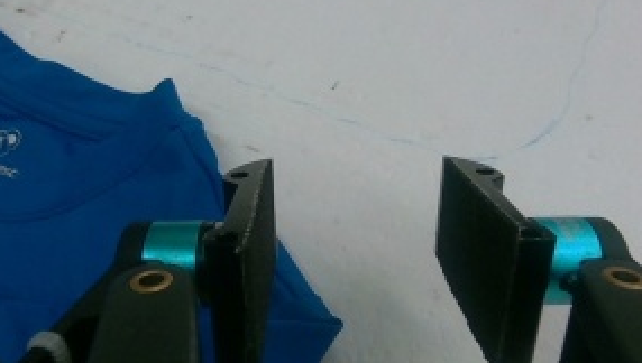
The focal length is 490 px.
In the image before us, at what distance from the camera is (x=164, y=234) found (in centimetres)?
8.2

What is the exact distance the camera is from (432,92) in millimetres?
176

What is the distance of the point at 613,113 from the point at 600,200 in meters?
0.037

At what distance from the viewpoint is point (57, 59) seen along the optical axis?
0.202 metres

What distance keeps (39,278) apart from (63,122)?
61mm

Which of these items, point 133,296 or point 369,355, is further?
point 369,355

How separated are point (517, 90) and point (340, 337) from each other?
0.107 metres

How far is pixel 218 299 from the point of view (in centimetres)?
7.4

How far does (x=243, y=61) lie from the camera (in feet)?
0.630

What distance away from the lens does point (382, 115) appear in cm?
17.2

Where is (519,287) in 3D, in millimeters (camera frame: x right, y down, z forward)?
(31, 17, 77)

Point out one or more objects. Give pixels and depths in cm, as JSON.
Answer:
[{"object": "mat", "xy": [508, 45], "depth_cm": 18.6}, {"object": "T-shirt", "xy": [3, 227], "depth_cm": 15.3}]

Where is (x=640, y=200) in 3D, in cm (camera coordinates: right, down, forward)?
(9.5, 0.6, 14.7)

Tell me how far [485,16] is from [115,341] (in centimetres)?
18.5

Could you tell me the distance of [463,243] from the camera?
9.6 centimetres

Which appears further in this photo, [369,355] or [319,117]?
[319,117]

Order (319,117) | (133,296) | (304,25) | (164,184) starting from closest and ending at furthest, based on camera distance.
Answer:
(133,296) < (164,184) < (319,117) < (304,25)

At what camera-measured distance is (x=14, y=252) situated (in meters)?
0.148
